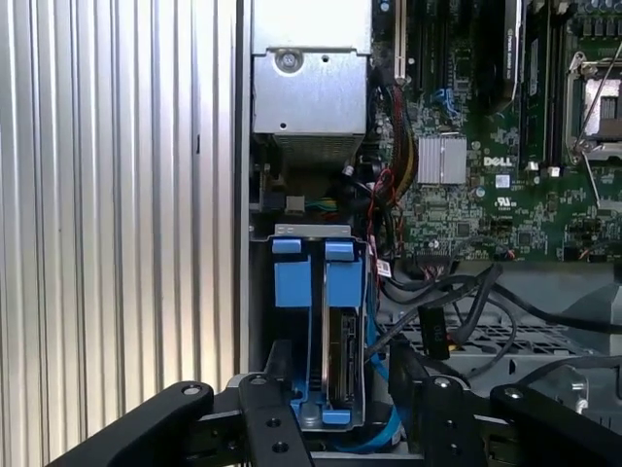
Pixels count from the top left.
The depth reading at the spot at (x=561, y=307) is 37.1 cm.
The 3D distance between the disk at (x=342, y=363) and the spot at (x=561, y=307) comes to 26.4 cm.
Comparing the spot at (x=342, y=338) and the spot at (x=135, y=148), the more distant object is the spot at (x=135, y=148).
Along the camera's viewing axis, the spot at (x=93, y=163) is 37.6 cm out.
